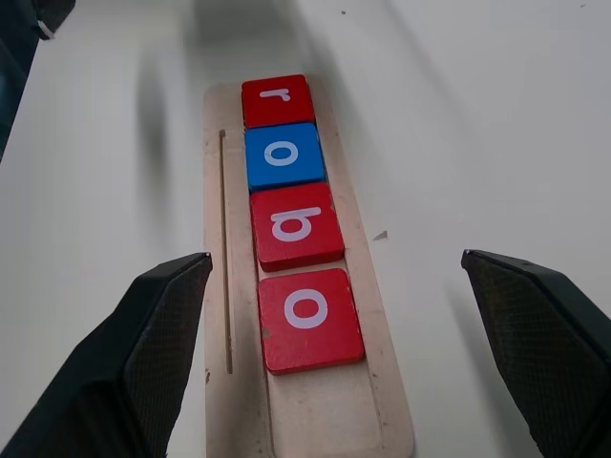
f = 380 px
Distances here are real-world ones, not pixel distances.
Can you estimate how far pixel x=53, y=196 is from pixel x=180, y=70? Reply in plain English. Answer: It's about 9.0 cm.
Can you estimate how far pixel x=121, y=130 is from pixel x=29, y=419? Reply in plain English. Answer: It's about 15.5 cm.
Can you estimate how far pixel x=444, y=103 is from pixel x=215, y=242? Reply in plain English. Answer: It's about 12.6 cm.
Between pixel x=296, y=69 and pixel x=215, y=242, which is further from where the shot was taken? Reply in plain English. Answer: That would be pixel x=296, y=69.
